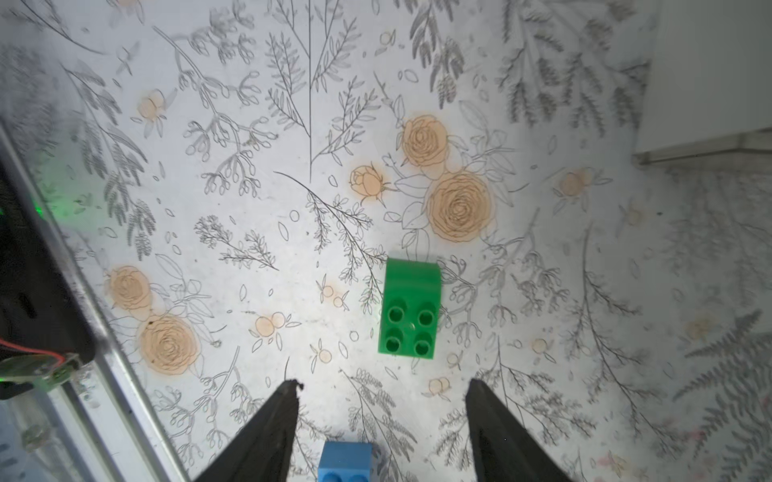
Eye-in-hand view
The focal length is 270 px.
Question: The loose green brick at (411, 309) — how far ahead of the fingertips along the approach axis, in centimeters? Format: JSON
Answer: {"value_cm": 5.2}

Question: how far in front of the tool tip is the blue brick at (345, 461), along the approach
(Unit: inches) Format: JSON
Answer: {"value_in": 1.2}

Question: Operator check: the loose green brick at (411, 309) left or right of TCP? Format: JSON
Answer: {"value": "right"}

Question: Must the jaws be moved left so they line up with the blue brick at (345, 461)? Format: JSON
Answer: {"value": true}

